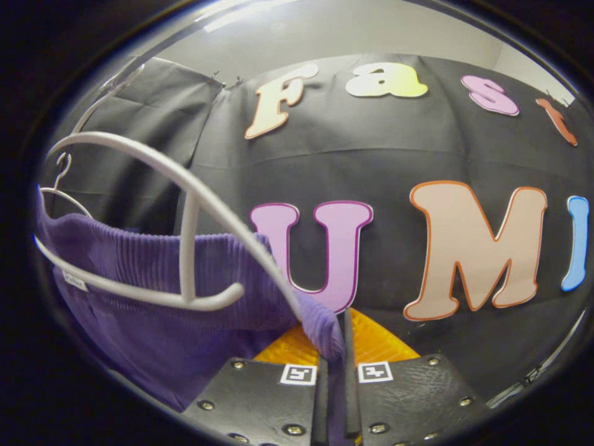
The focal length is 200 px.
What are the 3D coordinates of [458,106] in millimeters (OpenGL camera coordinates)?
(408, 373, -301)

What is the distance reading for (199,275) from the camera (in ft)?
0.360

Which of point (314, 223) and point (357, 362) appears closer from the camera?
point (357, 362)

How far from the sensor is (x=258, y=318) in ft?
0.405

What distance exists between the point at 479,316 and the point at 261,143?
76.8cm

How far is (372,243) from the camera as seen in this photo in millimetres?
361

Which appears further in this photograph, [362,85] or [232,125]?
[232,125]

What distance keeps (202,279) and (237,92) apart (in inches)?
39.78

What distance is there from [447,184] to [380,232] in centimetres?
17.2

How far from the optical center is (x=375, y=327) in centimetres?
9.6

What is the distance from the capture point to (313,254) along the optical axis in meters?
0.426

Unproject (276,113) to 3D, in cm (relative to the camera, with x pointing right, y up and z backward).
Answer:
(-8.6, 40.6, -55.5)

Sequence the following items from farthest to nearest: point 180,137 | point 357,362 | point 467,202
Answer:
point 180,137, point 467,202, point 357,362

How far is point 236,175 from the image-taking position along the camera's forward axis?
57.9 centimetres

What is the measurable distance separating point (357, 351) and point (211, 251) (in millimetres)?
103

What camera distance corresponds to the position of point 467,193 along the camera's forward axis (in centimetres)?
25.7

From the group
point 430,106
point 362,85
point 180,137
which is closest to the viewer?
point 430,106

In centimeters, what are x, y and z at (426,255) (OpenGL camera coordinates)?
(23.7, -6.9, -30.1)

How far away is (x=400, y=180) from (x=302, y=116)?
36.5 centimetres

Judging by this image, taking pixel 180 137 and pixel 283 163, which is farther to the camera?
pixel 180 137

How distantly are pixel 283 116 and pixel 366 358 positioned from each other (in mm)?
654

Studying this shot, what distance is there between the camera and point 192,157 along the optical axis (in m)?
0.642

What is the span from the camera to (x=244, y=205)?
54.0 centimetres
